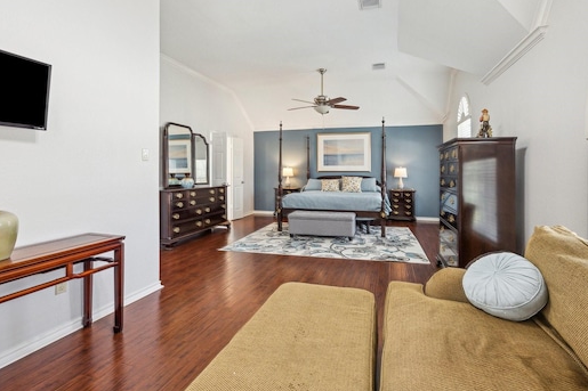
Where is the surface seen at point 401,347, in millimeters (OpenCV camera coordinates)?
(447, 623, 1202)

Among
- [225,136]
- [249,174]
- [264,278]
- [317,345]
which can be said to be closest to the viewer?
[317,345]

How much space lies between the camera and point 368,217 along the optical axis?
5.34 m

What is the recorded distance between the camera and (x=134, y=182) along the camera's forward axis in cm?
269

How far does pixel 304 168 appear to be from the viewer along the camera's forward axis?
7527mm

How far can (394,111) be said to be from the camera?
6471 mm

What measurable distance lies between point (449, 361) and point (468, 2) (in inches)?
107

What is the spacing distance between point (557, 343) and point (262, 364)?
118 centimetres

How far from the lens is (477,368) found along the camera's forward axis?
3.29 ft

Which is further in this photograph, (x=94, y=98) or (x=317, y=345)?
(x=94, y=98)

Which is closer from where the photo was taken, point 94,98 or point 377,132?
point 94,98

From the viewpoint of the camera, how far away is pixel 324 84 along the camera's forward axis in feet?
19.7

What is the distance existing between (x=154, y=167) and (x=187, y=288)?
1259 mm

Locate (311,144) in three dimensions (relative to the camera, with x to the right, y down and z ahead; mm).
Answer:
(468, -1348, 7416)

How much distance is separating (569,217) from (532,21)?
1.58 meters

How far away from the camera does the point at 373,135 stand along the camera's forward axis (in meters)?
6.95

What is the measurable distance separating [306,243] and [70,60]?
3632mm

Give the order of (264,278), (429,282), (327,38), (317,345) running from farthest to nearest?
1. (327,38)
2. (264,278)
3. (429,282)
4. (317,345)

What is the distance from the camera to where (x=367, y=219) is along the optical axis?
564 centimetres

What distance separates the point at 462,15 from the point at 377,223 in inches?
161

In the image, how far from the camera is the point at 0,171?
183 centimetres

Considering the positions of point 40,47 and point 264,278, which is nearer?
point 40,47

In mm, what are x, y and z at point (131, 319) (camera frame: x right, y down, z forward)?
(-1272, 976, 2415)
